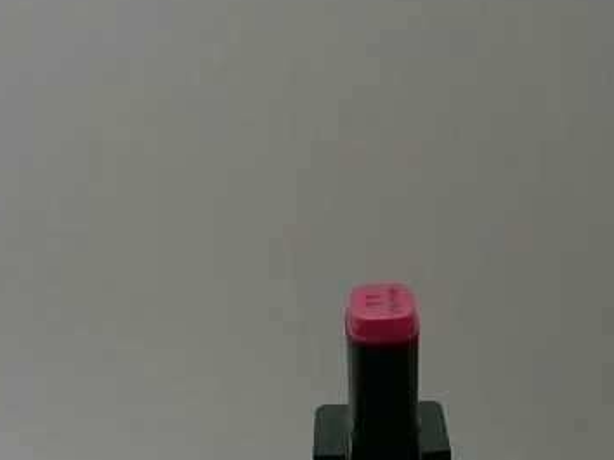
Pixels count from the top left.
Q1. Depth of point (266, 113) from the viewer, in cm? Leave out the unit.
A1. 34.1

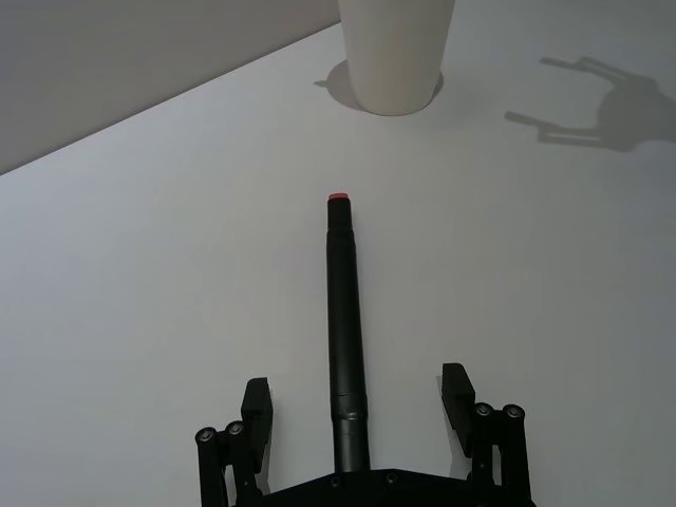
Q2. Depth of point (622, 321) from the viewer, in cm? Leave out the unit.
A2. 20.7

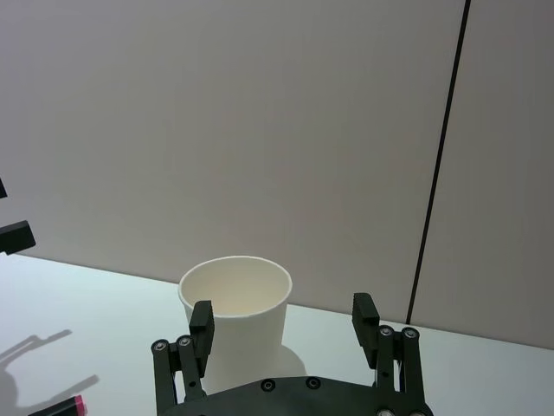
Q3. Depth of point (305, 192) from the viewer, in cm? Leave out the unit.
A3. 38.2

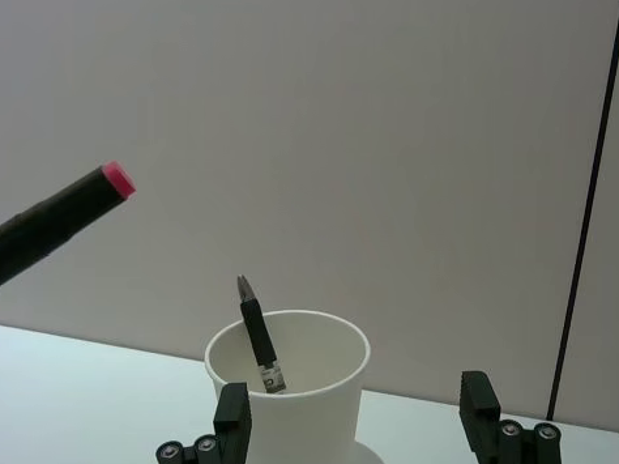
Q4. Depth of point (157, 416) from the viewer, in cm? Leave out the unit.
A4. 41.0

